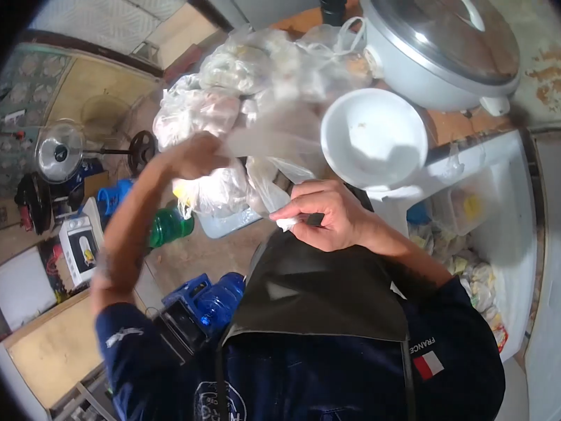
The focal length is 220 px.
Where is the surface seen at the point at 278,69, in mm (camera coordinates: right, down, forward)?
(-14, -386, 502)

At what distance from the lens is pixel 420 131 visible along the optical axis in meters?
0.431

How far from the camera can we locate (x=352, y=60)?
0.458 meters

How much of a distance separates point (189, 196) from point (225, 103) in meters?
0.286

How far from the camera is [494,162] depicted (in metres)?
0.460

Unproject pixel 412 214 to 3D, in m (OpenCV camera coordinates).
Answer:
(0.606, 0.014, 0.871)

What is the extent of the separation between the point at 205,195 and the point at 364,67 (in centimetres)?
57.9

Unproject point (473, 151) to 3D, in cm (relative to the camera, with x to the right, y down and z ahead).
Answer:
(56.1, -18.5, 43.1)

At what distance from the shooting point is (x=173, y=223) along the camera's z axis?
1482 mm

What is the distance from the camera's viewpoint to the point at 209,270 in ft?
5.444

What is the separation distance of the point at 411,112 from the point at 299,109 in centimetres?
29.4

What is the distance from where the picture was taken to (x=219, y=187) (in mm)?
579

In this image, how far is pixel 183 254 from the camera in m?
1.695

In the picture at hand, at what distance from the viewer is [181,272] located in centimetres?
175.7

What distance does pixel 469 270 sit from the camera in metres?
0.779

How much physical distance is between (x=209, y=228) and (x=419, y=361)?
702 millimetres

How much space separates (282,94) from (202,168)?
1.189 feet
